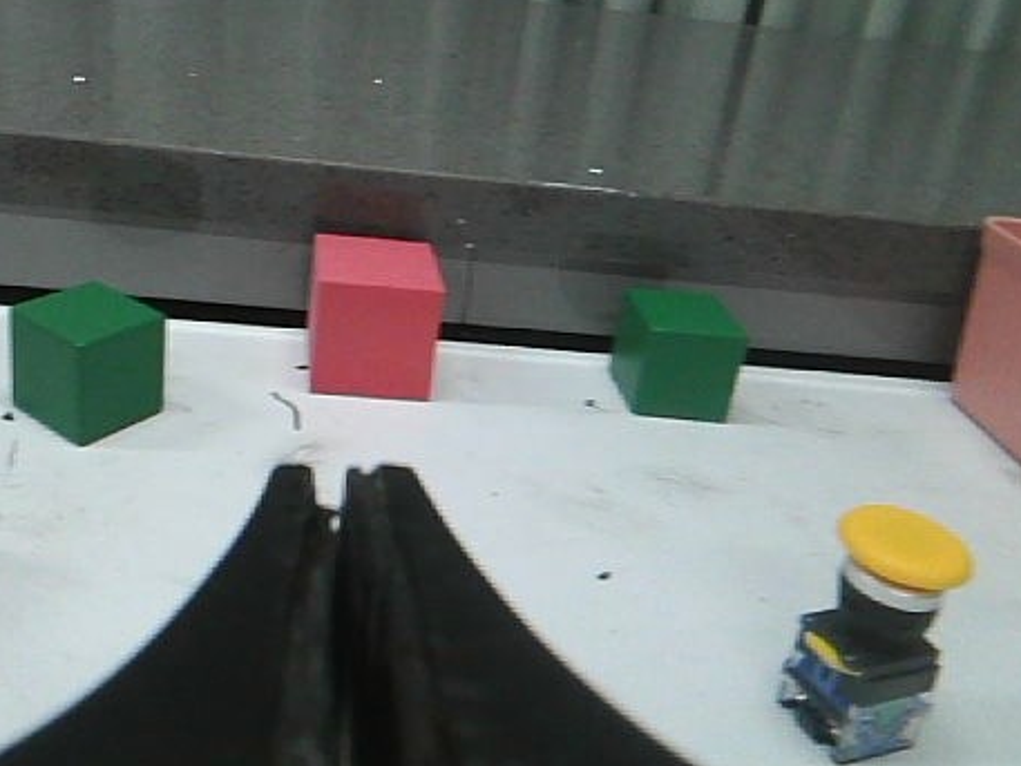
the green cube at (88, 345) breadth = 2.5 in
the yellow cap camera range = 13.2 in
